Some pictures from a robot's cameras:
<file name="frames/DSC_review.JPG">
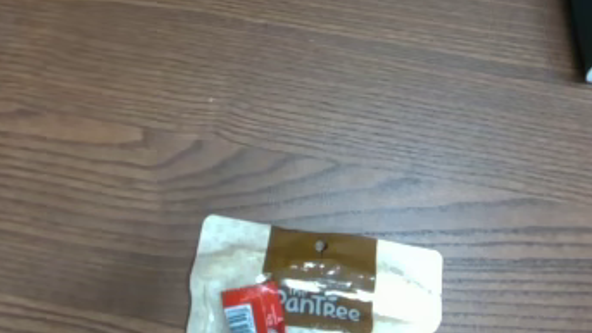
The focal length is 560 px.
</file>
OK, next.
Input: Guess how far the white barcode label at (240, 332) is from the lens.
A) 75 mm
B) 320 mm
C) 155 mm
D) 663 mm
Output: B
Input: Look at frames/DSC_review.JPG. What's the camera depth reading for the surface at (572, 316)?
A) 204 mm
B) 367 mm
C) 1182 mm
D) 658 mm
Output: B
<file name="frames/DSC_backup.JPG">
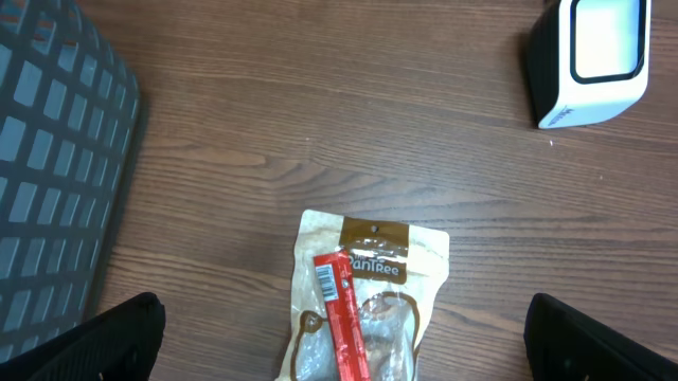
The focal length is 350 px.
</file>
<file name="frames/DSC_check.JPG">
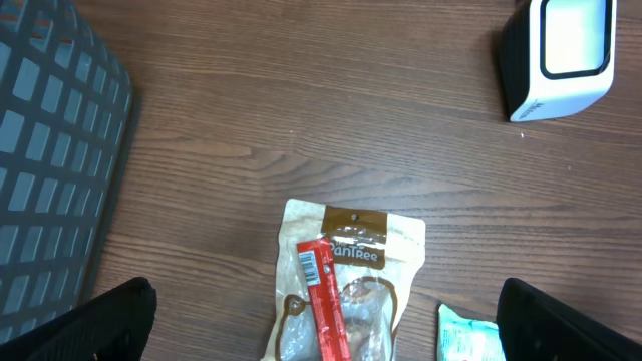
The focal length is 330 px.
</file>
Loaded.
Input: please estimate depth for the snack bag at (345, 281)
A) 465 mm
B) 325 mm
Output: B
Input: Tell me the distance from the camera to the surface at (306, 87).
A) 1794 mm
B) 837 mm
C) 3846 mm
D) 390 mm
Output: D
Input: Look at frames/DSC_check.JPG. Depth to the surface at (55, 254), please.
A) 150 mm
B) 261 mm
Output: B
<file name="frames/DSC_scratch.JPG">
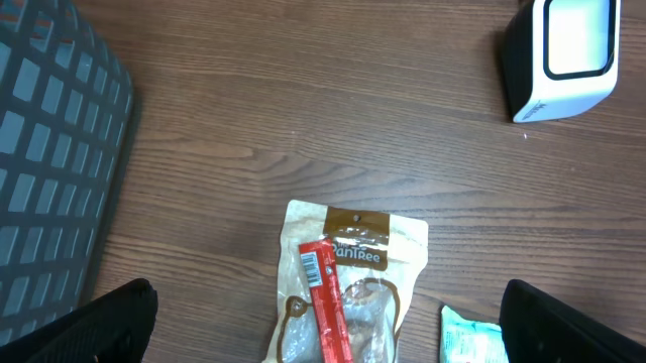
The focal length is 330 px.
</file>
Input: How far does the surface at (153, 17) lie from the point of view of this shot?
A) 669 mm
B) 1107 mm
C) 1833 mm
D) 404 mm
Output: D
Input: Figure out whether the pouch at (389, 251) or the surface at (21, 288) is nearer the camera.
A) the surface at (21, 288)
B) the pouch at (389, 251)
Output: A
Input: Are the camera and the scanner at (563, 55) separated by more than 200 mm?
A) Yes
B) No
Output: A
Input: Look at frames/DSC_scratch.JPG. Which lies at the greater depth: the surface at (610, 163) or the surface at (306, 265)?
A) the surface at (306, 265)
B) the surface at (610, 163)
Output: B
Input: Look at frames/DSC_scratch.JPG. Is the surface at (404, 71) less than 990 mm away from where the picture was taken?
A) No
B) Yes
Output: B
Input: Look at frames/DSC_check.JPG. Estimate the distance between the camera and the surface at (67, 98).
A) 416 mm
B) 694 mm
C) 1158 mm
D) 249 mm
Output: D
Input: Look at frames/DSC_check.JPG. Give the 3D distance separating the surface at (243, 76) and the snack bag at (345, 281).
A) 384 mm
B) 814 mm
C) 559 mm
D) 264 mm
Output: D
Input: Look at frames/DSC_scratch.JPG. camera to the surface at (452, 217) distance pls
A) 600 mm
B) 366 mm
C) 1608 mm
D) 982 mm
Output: B
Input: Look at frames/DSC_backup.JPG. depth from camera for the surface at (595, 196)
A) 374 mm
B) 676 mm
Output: A
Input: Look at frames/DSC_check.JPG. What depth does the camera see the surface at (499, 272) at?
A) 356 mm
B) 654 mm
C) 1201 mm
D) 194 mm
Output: A
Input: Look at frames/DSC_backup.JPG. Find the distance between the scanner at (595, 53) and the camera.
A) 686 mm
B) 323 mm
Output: B
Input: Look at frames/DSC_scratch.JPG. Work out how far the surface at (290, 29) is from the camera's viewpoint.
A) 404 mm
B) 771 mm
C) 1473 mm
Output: A
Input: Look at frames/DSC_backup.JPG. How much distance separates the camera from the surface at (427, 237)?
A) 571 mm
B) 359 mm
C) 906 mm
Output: B
